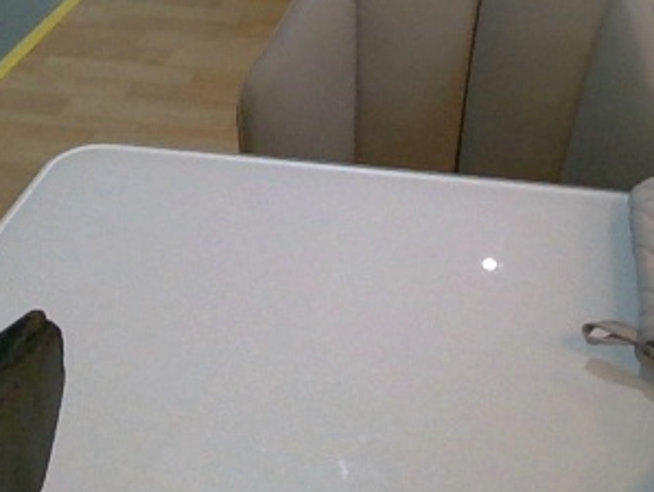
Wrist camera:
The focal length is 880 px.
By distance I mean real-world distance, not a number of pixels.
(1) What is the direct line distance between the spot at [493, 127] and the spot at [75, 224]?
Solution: ~447mm.
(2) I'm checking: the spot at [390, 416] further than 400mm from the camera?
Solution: Yes.
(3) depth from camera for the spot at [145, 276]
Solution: ~683mm.
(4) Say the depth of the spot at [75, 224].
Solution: ~738mm.
